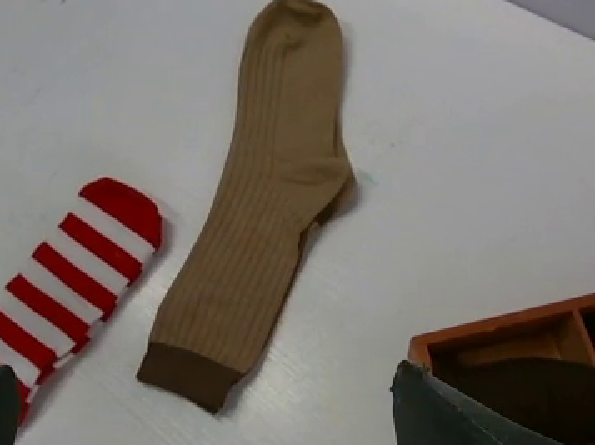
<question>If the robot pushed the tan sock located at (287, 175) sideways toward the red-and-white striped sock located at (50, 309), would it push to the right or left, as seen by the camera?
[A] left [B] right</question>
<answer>A</answer>
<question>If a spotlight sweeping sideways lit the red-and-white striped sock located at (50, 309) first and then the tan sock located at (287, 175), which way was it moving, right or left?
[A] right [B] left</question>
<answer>A</answer>
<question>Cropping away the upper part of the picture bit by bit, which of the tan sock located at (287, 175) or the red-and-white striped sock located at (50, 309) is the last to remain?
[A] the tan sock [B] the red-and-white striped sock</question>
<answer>B</answer>
